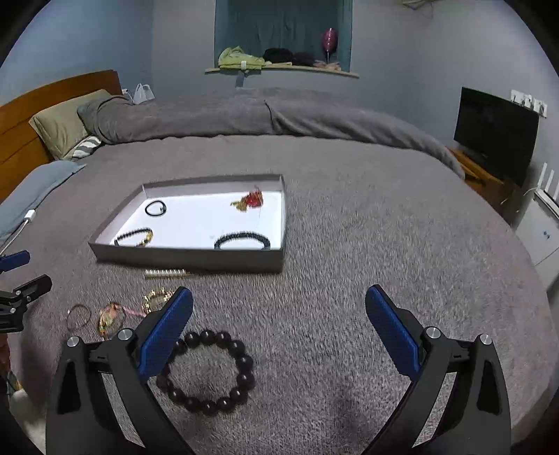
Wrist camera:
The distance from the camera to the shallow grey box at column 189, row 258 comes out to 9.1 inches.
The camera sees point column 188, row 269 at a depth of 9.5 inches.
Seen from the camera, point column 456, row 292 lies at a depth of 7.7 inches.
